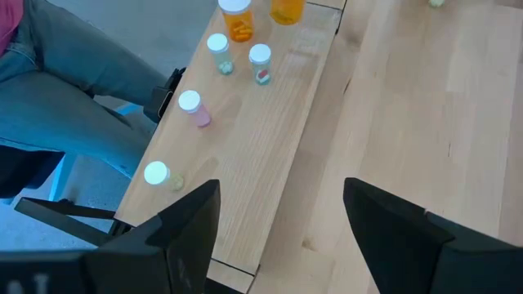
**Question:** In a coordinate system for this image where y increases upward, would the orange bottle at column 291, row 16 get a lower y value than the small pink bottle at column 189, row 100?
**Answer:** no

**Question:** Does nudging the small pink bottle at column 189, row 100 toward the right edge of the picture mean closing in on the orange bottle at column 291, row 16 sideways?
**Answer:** yes

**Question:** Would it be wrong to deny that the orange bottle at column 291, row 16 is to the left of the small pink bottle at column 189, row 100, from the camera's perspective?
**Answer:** no

